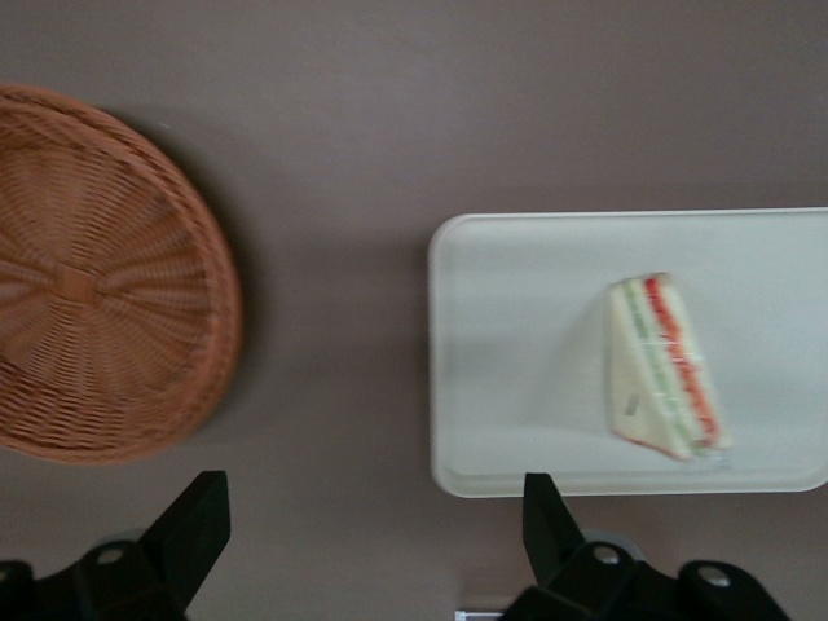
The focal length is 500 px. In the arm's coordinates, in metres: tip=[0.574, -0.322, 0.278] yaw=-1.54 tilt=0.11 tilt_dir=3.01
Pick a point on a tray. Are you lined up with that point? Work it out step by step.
Tray: at (518, 388)
Where the gripper would land: (406, 291)
Gap right in the image ≈ 0.098 m
Gap up in the image ≈ -0.092 m
Image right, in the arm's axes = (cos(yaw), sin(yaw)) = (cos(-1.54), sin(-1.54)) = (0.031, -1.000)
Image up, in the arm's axes = (-sin(yaw), cos(yaw)) = (1.000, 0.031)
Move = gap right * image right + gap up * image up = 0.098 * (0.031, -1.000) + (-0.092) * (1.000, 0.031) = (-0.089, -0.101) m
New position = tip + move = (0.574, -0.322) + (-0.089, -0.101) = (0.485, -0.423) m
Length of the move = sqrt((-0.089)^2 + (-0.101)^2) = 0.135 m
Lined up (within 0.02 m)? 0.135 >= 0.02, so no
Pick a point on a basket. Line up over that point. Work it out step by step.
Basket: at (104, 278)
Where the gripper would land: (406, 291)
Gap right in the image ≈ -0.248 m
Gap up in the image ≈ 0.016 m
Image right, in the arm's axes = (cos(yaw), sin(yaw)) = (cos(-1.54), sin(-1.54)) = (0.031, -1.000)
Image up, in the arm's axes = (-sin(yaw), cos(yaw)) = (1.000, 0.031)
Move = gap right * image right + gap up * image up = -0.248 * (0.031, -1.000) + 0.016 * (1.000, 0.031) = (0.008, 0.248) m
New position = tip + move = (0.574, -0.322) + (0.008, 0.248) = (0.582, -0.074) m
Length of the move = sqrt(0.008^2 + 0.248^2) = 0.248 m
Lined up before the move (within 0.02 m)? 0.248 >= 0.02, so no
